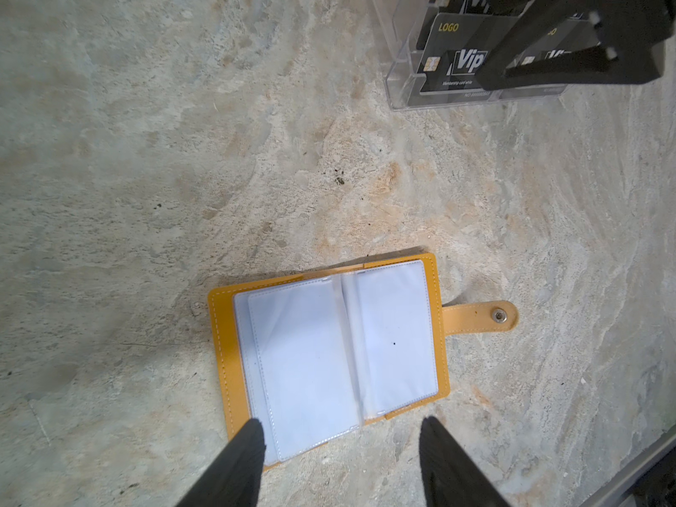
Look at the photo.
What is the distance between the camera and point column 534, row 392 (cm)?

About 24.2cm

Guess how far point column 555, row 259 is from the lens. Answer in cm.

About 26.3cm

What's the depth to the card holder at column 331, row 346 (cm)?

About 18.0cm

How far would I have to move to get from the card holder at column 331, row 346 to point column 23, row 282 in a straight line (cm)?

About 16.0cm

Please report the distance between the lens and point column 381, row 195. Answer in cm.

About 20.7cm

Is point column 256, row 389 more remote from the camera than point column 349, row 237? True or false?

False

